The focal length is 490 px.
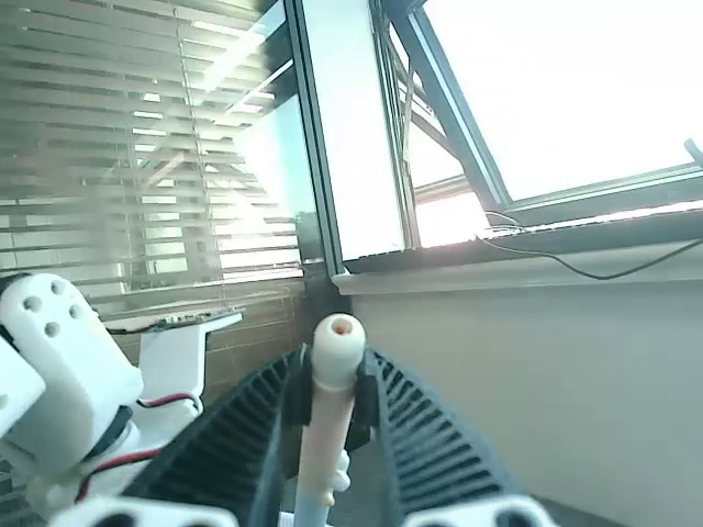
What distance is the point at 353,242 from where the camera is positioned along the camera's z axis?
2.799 ft

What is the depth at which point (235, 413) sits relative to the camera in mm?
101

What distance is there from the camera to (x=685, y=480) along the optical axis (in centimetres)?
43.5

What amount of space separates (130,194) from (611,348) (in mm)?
622

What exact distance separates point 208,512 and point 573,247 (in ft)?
1.474

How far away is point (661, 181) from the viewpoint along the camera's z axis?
0.751 m

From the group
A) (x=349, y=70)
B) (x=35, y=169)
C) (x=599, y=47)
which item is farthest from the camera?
(x=349, y=70)

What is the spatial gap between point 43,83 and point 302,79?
37.8cm

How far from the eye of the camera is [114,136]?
2.234ft

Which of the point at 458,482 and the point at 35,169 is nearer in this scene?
the point at 458,482

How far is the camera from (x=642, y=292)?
444mm

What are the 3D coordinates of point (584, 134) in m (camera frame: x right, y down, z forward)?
(0.366, -0.216, 0.828)

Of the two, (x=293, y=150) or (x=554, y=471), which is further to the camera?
(x=293, y=150)

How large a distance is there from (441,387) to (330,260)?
0.911 ft

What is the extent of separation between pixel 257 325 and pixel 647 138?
2.147ft

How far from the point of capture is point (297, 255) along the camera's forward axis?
2.706 feet

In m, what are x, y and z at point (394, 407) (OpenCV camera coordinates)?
(0.006, 0.030, 0.104)

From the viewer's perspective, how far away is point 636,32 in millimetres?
728

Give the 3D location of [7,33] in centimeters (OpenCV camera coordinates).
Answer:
(-45.0, -29.0, 61.5)

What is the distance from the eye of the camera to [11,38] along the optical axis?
2.024 ft

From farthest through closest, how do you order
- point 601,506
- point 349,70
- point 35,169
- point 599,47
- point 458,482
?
point 349,70, point 599,47, point 35,169, point 601,506, point 458,482

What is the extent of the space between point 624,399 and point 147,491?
48.8 centimetres

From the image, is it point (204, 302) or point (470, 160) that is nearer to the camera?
point (204, 302)
